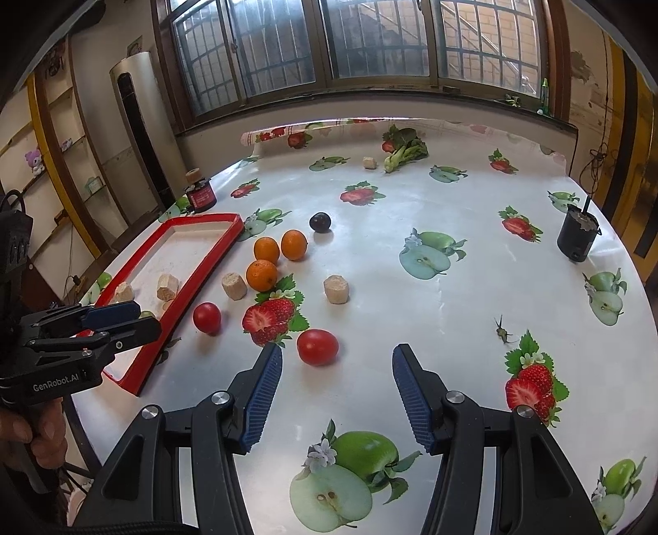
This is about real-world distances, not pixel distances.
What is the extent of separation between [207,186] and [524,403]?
0.603m

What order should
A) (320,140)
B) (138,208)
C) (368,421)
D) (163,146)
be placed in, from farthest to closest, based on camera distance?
1. (138,208)
2. (163,146)
3. (320,140)
4. (368,421)

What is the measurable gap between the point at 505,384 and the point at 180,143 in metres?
2.500

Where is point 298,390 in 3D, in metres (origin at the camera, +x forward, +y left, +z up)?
(0.196, 0.031, -0.089)

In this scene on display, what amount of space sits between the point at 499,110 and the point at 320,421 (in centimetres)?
136.8

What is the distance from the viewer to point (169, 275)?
292mm

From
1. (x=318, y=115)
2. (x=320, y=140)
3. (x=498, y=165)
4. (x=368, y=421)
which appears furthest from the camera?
(x=318, y=115)

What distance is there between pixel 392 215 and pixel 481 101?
1.068 metres

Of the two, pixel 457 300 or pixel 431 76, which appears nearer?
pixel 457 300

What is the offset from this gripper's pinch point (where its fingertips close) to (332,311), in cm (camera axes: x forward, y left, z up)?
(11.9, 0.4, 0.9)

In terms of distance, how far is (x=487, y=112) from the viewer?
836 millimetres

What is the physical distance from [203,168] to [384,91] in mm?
1603

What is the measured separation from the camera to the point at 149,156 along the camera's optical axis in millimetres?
1346

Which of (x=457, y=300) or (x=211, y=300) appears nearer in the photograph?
(x=457, y=300)

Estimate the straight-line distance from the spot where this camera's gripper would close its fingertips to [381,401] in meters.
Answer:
0.083

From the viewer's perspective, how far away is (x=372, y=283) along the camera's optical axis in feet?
0.874

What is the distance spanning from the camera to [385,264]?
0.929ft

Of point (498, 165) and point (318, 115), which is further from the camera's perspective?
point (318, 115)

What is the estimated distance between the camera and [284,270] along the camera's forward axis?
29.9 centimetres

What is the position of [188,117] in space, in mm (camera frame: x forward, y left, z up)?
(1525, 1248, 1410)

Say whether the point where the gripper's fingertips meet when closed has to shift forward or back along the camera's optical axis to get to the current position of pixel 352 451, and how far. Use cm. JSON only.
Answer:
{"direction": "forward", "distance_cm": 2.7}

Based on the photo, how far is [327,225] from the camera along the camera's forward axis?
32.9 centimetres

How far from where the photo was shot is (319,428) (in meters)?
0.172

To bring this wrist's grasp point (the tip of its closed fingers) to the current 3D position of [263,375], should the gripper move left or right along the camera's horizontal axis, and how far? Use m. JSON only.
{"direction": "left", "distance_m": 0.030}

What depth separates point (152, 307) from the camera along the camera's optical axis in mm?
289

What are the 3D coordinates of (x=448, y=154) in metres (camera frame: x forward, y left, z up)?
(0.487, -0.259, 0.297)

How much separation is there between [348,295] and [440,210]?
0.210 metres
